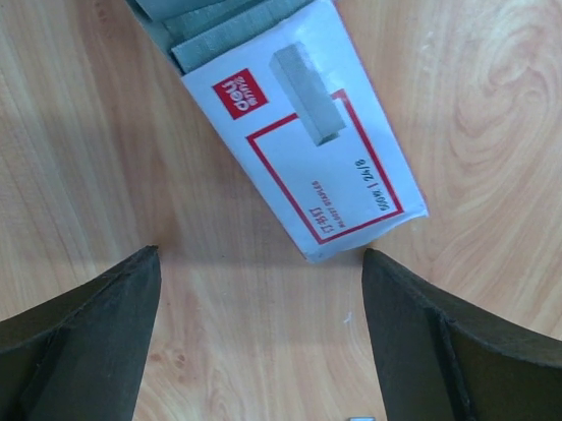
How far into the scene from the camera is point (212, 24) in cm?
9.4

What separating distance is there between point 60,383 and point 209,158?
0.237 ft

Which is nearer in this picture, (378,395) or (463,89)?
(463,89)

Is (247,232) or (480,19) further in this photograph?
(247,232)

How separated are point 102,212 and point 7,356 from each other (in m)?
0.085

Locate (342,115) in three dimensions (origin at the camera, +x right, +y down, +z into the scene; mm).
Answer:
(15, -23, 106)

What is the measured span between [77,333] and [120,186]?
0.205ft

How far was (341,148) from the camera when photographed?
112 millimetres

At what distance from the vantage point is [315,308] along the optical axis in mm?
169

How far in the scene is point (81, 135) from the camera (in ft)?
0.403

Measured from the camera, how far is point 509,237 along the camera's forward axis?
14.7 centimetres

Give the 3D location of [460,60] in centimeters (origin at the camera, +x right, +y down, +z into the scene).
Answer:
(4.5, -3.7, 11.0)

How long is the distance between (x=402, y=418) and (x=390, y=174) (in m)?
0.061

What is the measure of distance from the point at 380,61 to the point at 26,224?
0.122m

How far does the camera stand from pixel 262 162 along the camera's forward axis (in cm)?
11.4

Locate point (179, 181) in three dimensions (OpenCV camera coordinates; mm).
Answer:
(-31, -9, 133)

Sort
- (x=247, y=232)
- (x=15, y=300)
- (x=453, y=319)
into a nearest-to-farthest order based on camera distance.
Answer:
(x=453, y=319) < (x=247, y=232) < (x=15, y=300)

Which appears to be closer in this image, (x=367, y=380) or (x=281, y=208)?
(x=281, y=208)

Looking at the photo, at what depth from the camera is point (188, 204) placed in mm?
138

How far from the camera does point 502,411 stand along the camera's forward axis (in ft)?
0.213

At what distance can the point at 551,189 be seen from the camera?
13.5 cm

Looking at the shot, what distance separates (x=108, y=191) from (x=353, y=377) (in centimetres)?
13.4

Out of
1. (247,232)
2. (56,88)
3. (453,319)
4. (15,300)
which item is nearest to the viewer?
(453,319)
